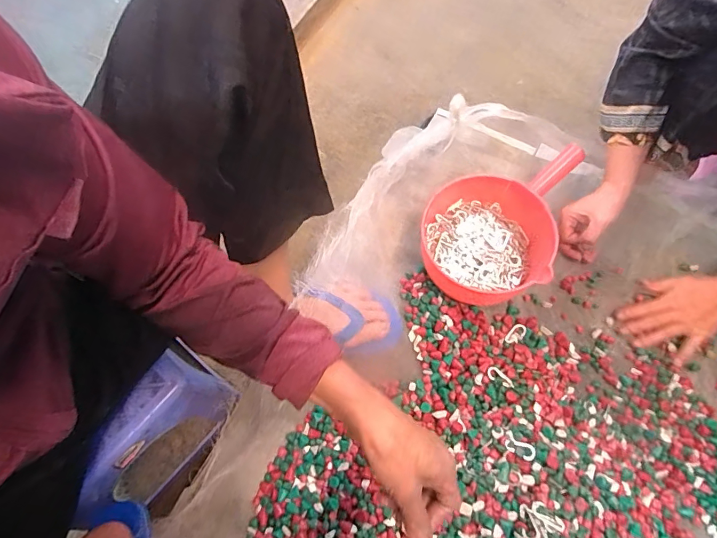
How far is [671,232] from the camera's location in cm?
70.4

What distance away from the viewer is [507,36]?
108.2cm

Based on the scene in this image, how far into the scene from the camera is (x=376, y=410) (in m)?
0.33

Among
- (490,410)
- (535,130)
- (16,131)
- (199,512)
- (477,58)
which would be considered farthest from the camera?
(477,58)

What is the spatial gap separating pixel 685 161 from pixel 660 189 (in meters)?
0.07

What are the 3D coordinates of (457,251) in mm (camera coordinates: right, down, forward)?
(150, -27, 650)

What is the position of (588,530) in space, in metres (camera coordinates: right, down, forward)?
(0.260, 0.296, 0.486)

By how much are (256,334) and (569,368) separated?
48.9 centimetres

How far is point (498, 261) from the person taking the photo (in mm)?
646

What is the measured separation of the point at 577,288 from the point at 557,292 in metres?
0.03

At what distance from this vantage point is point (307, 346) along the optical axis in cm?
34.6

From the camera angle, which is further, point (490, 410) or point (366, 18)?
point (366, 18)

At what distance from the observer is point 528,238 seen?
0.67 meters

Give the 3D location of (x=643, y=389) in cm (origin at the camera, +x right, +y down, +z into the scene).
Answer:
(40.8, 17.3, 61.4)

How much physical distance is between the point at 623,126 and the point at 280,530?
711 millimetres

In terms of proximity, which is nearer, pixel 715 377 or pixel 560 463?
pixel 560 463

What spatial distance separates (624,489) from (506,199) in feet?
1.35

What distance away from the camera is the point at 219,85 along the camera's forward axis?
313mm

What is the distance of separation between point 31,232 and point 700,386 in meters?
0.78

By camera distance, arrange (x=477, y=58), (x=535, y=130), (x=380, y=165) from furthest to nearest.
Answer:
(x=477, y=58) → (x=535, y=130) → (x=380, y=165)

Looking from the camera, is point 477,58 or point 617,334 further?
point 477,58

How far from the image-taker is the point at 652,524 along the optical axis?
531 millimetres

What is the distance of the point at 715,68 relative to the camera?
0.53m
